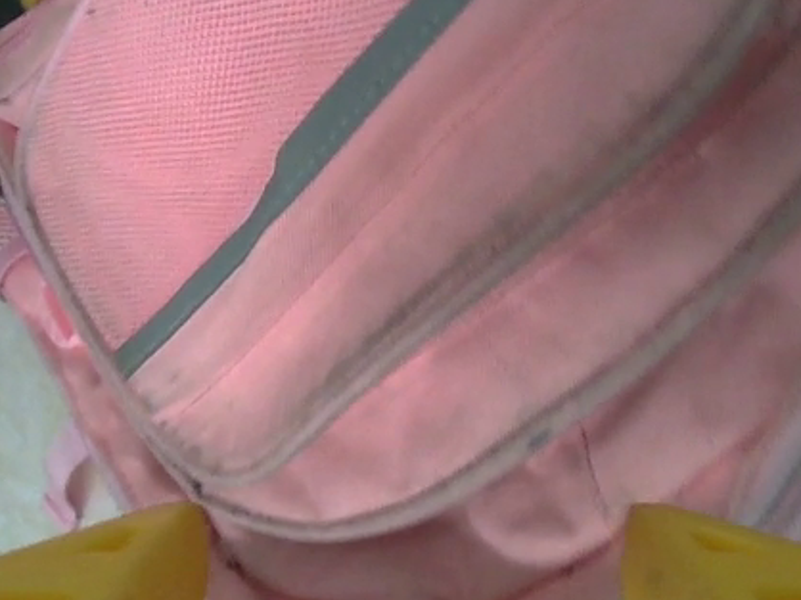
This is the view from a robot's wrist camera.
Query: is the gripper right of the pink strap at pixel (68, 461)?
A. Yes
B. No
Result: A. Yes
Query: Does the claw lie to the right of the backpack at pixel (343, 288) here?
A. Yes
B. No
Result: A. Yes
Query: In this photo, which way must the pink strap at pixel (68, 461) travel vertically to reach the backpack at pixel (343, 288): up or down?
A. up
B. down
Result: A. up
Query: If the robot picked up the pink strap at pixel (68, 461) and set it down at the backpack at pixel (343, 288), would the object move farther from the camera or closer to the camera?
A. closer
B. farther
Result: A. closer
